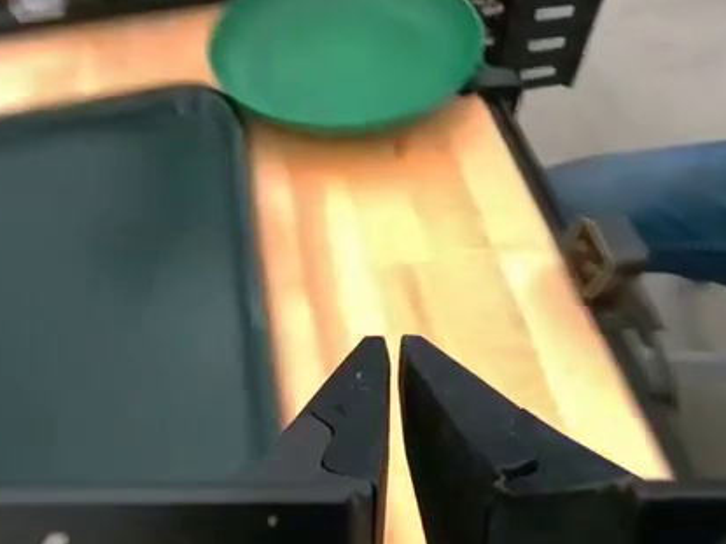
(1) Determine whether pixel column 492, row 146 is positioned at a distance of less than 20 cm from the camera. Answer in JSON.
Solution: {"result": false}
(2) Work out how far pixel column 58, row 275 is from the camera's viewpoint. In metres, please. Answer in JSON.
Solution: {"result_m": 0.413}
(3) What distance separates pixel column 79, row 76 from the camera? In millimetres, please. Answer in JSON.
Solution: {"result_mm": 545}
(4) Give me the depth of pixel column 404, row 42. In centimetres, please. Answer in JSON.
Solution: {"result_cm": 55.1}
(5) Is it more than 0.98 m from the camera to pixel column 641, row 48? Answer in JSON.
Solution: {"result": true}
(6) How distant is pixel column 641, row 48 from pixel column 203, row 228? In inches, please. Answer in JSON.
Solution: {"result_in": 70.0}
